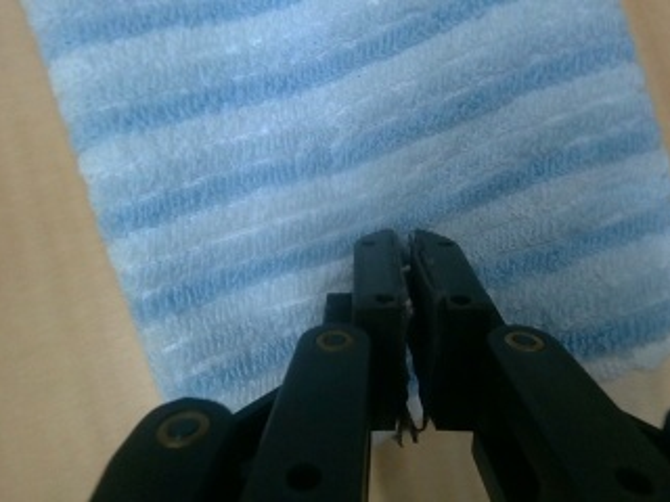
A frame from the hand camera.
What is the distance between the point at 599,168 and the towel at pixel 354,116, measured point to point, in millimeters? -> Best guess: 69 millimeters.
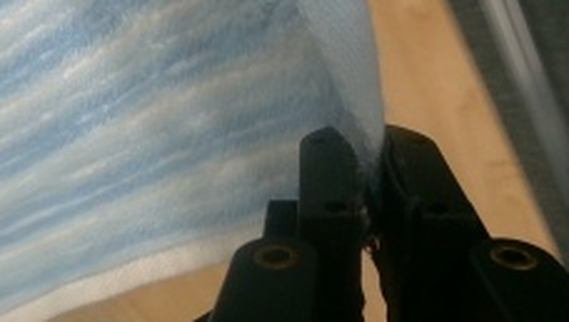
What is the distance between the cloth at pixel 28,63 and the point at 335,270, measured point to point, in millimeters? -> Best guess: 233 millimeters.
